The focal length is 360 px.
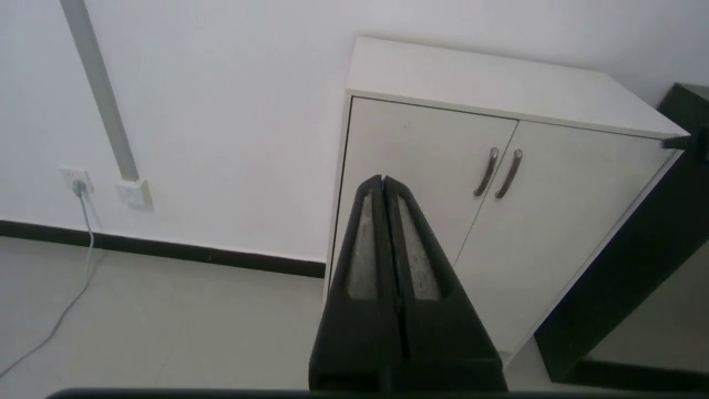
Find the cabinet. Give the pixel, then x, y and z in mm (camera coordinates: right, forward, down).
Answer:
[486, 82], at (209, 553, -186)

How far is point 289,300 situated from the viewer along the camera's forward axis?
1.045 m

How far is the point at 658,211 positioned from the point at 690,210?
0.063m

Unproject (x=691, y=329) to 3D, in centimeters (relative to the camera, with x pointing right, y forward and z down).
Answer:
(75.4, 78.8, 27.9)

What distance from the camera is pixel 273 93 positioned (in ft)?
2.485

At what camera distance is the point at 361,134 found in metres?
0.502

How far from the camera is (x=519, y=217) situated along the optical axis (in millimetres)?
594

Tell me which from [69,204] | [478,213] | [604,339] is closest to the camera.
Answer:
[478,213]

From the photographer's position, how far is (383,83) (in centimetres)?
48.9

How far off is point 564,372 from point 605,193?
56.2cm

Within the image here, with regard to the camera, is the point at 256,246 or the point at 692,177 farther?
the point at 256,246

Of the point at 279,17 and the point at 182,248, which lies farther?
the point at 182,248

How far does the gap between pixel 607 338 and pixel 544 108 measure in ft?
1.957

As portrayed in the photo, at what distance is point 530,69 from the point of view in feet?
2.117

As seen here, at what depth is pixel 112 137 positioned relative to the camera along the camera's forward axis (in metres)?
0.828

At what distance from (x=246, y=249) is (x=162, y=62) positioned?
21.43 inches

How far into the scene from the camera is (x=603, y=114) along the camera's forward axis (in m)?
0.510

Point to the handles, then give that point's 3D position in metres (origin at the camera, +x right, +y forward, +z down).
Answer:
(511, 174), at (0.237, 0.534, -0.043)

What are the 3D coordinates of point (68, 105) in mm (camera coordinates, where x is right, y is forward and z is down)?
(-635, 806, -220)
